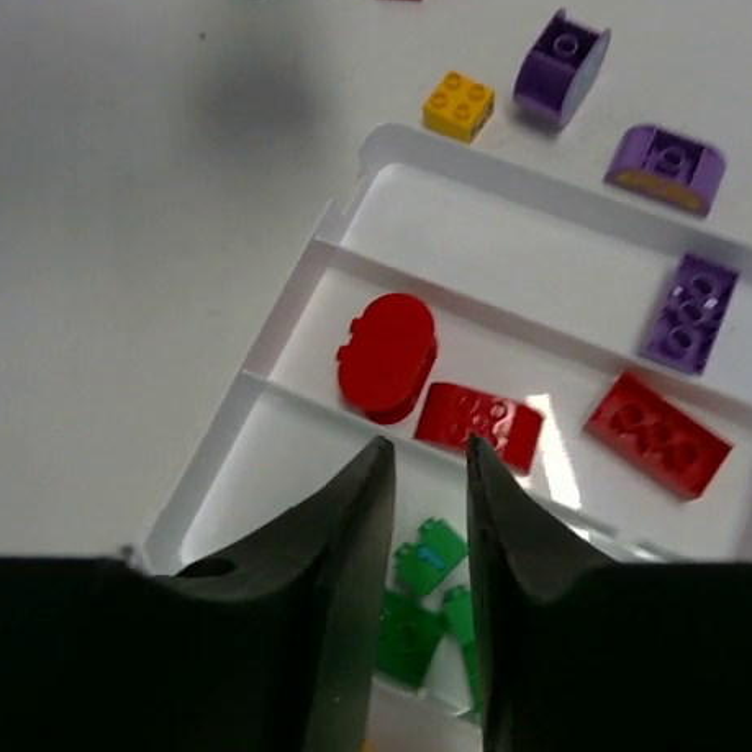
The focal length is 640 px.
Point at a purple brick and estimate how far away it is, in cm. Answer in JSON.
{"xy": [674, 167], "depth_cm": 35.8}
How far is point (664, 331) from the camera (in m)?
0.335
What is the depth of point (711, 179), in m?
0.358
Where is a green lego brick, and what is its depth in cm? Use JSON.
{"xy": [459, 626], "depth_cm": 28.0}
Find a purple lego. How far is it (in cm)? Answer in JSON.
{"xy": [561, 67], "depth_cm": 35.4}
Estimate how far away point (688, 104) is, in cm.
39.5
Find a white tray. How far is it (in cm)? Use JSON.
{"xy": [543, 274], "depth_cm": 36.2}
